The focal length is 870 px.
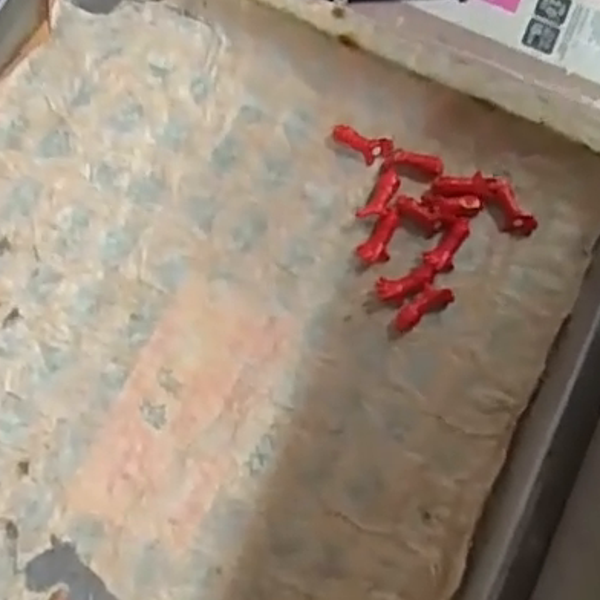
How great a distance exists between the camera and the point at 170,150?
0.33m

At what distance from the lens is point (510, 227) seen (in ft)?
1.05

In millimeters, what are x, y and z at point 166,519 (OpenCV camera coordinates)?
(-45, 74, 303)

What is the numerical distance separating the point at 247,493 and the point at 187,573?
0.105ft

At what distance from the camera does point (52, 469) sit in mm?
307

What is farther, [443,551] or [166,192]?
[166,192]

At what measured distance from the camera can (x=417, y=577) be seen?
0.975 feet

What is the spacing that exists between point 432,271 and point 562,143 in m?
0.07

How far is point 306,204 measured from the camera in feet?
1.08

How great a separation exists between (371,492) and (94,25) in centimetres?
20.7

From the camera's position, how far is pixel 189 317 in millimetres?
316

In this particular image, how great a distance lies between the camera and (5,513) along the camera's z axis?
304mm

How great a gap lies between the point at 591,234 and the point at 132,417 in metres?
0.18

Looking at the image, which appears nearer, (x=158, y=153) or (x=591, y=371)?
(x=591, y=371)

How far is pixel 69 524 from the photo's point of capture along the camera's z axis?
303mm

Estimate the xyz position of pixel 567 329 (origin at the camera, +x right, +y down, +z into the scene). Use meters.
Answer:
(0.096, 0.010, 0.308)

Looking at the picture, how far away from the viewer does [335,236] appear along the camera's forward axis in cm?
32.5

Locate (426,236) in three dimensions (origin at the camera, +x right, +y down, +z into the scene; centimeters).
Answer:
(4.8, -2.4, 32.4)

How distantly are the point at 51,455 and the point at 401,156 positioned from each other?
0.540ft

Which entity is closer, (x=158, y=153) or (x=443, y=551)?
(x=443, y=551)

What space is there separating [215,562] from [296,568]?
2.7cm
